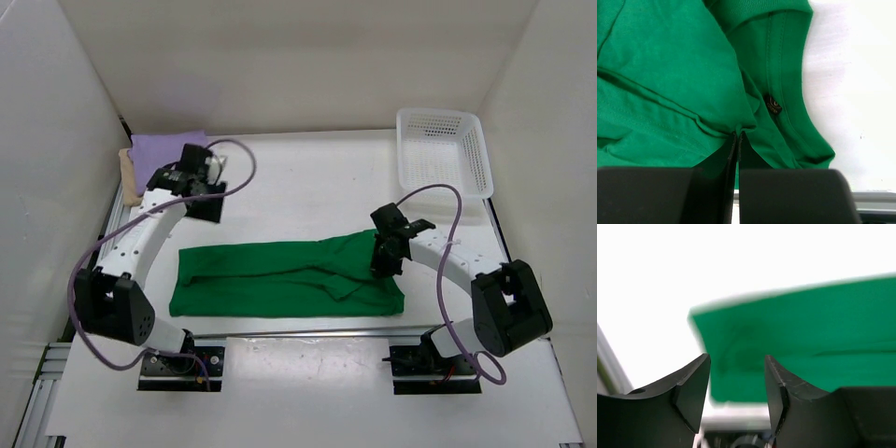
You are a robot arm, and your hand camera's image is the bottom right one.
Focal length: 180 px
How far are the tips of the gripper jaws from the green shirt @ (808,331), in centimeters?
Roughly 16.9 cm.
